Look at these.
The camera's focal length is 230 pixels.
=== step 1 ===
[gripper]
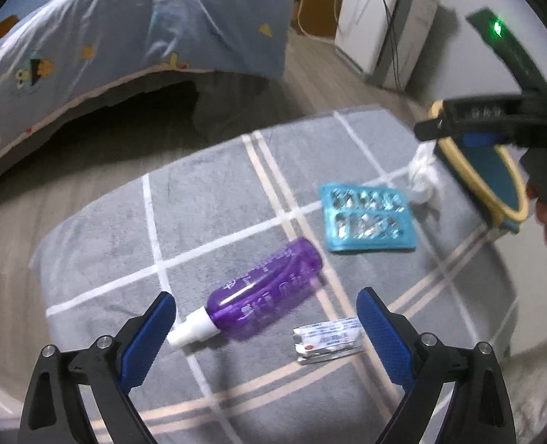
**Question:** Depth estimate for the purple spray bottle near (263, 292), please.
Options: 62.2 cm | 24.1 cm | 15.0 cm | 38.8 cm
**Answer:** 15.0 cm

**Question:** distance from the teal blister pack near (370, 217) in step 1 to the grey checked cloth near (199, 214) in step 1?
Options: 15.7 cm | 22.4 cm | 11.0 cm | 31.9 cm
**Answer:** 15.7 cm

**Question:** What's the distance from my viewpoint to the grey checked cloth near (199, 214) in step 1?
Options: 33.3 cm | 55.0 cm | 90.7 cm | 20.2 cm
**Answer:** 20.2 cm

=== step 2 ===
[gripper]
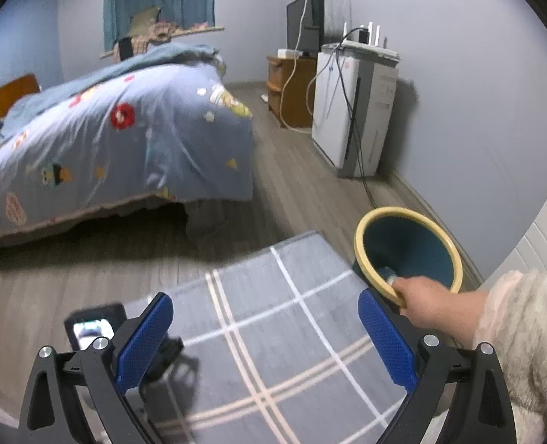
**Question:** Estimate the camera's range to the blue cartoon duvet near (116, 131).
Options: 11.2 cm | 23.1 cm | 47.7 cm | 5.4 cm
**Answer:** 47.7 cm

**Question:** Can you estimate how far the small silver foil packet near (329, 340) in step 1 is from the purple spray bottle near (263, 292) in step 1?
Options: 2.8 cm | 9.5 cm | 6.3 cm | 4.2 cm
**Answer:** 6.3 cm

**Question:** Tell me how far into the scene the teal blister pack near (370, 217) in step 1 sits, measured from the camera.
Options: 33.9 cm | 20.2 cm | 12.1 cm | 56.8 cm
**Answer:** 20.2 cm

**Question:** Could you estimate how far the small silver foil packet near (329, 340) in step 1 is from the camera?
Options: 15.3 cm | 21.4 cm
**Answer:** 15.3 cm

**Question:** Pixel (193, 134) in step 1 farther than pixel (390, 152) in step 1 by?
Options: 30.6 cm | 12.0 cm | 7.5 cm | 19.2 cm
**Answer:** 30.6 cm

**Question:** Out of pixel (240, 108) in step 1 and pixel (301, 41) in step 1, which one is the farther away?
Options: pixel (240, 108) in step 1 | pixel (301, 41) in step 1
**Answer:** pixel (301, 41) in step 1

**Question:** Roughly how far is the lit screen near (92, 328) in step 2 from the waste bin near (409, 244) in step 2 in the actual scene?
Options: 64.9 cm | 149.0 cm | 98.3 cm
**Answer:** 64.9 cm

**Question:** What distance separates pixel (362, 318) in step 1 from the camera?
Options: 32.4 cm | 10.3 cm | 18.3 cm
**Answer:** 10.3 cm

